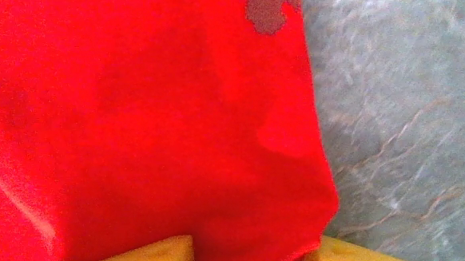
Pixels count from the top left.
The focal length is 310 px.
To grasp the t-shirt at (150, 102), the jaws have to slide left.
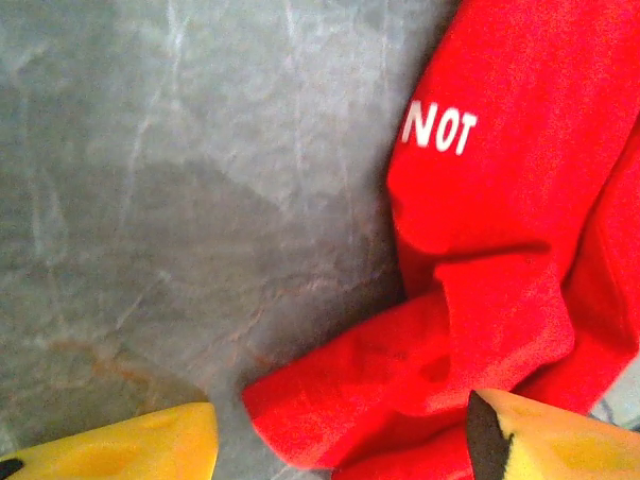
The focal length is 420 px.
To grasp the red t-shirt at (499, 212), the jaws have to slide right.
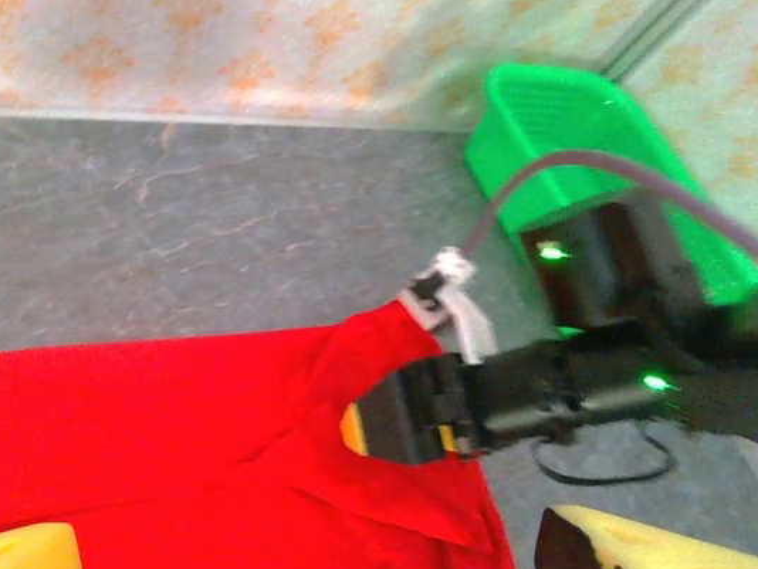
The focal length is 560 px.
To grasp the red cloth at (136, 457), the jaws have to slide left.
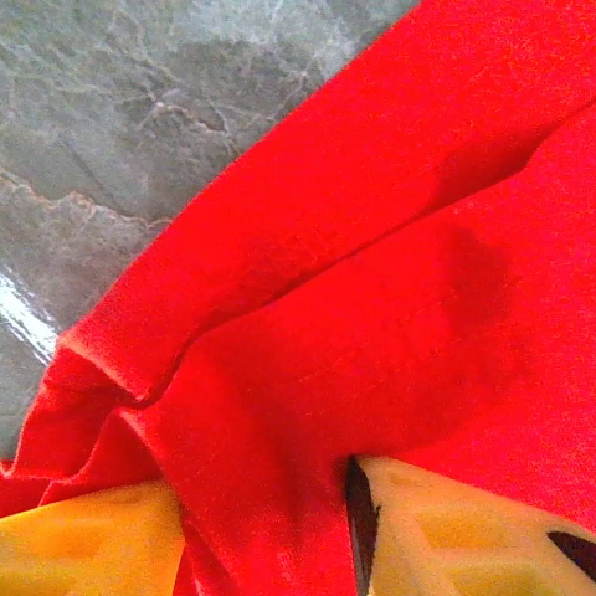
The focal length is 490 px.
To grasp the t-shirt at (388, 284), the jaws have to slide right.
